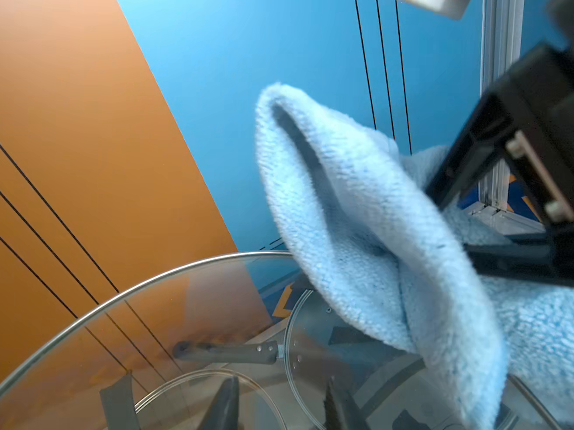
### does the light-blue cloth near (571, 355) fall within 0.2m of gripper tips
yep

